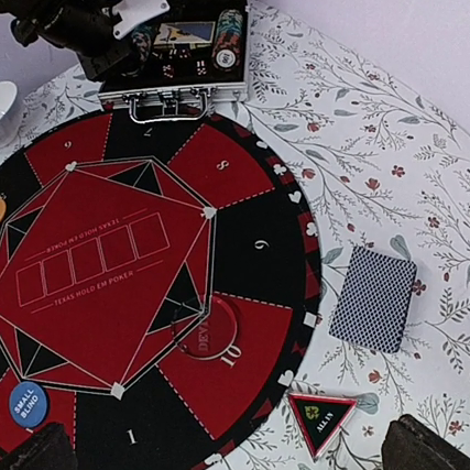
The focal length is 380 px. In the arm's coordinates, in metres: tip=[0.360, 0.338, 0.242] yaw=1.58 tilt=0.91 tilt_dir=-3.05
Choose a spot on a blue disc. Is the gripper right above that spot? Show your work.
Blue disc: at (28, 399)
Where the gripper would land: (255, 433)
Error right in the image ≈ -0.226 m
Error up in the image ≈ 0.022 m
Image right, in the arm's axes = (cos(yaw), sin(yaw)) = (cos(1.58), sin(1.58)) = (-0.009, 1.000)
Image up, in the arm's axes = (-sin(yaw), cos(yaw)) = (-1.000, -0.009)
Move = error right × image right + error up × image up = -0.226 × (-0.009, 1.000) + 0.022 × (-1.000, -0.009) = (-0.020, -0.226) m
New position = tip + move = (0.360, 0.338) + (-0.020, -0.226) = (0.340, 0.112) m
Length of the move = √((-0.020)² + (-0.226)²) = 0.227 m
Lined up (within 0.02 m)? 0.227 ≥ 0.02, so no
